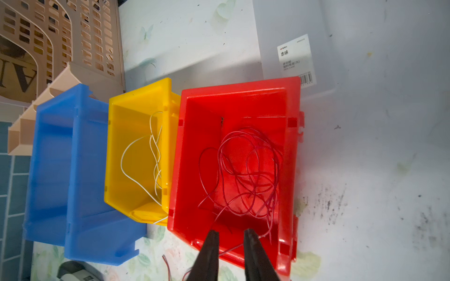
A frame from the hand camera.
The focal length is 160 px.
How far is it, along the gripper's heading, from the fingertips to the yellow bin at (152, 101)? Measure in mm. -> 166 millimetres in the pointing direction.
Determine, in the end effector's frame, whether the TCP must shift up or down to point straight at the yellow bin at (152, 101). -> Move up.
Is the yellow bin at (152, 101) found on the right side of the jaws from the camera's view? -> no
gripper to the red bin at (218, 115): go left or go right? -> The answer is left.
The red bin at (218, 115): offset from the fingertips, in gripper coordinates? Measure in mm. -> Move the gripper 15 millimetres left, 23 millimetres up and 157 millimetres forward.
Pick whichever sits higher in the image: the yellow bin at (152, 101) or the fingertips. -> The yellow bin at (152, 101) is higher in the image.
